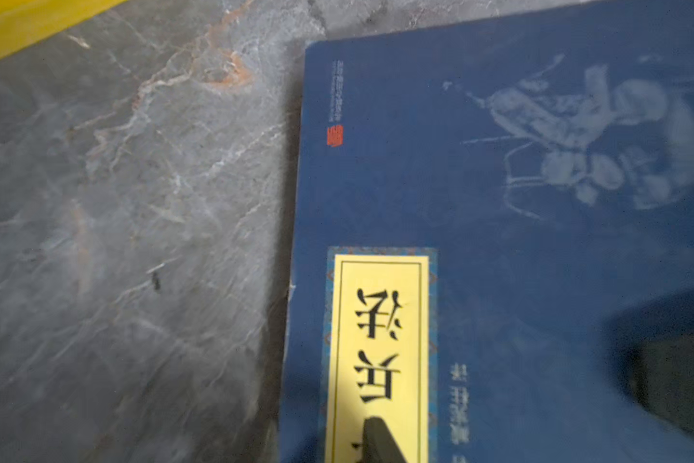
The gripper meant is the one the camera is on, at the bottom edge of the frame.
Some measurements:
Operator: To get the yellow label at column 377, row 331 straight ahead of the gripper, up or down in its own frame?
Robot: Up
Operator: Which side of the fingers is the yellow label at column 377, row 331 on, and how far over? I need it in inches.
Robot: Right: 0.8 in
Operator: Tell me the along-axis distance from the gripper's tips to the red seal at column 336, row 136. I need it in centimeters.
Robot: 6.2 cm
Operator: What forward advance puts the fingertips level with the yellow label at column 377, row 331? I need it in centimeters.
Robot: 1.6 cm
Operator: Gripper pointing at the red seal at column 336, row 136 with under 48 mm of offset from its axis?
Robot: No
